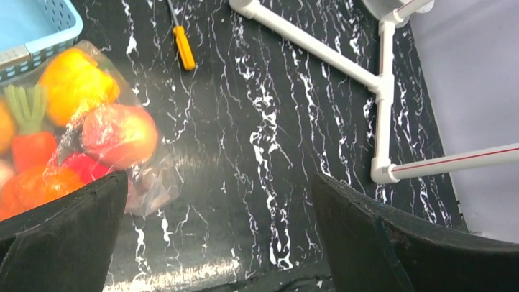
Input: How far must the end effector move forward until its tips are level with the bag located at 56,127? Reply in plain English.
Output: Counting only the direction the gripper points, the bag is ahead of the jaw tips by 130 mm.
Input: Along the direction of approach, how far does the yellow pepper located at 81,87 lie ahead of the tips? Reply in plain English.
Output: Projected onto the approach axis, the distance from the fingertips to the yellow pepper located at 81,87 comes to 168 mm.
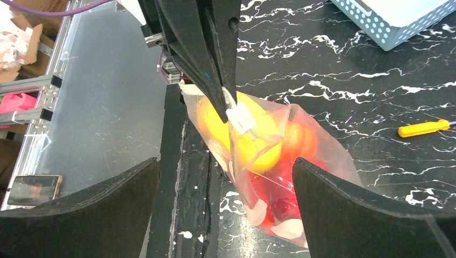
Input: How far must the end effector move forward until its tips are level with the screwdriver? Reply in plain English.
Output: Counting only the direction the gripper points, the screwdriver is ahead of the jaw tips by 156 mm.
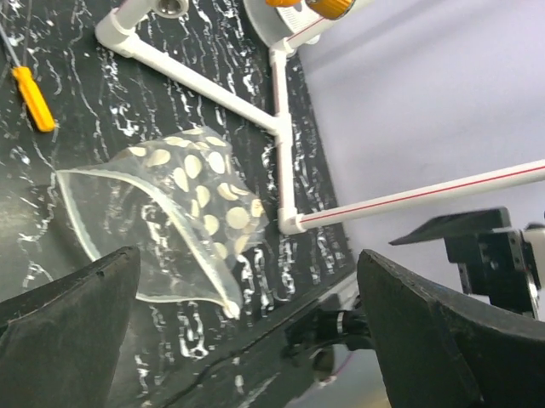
Input: How far must the end effector move forward until its tips are level with the orange-handled screwdriver located at 39,110? Reply in plain English.
Output: Counting only the direction the gripper points, the orange-handled screwdriver located at 39,110 is ahead of the jaw tips by 238 mm.
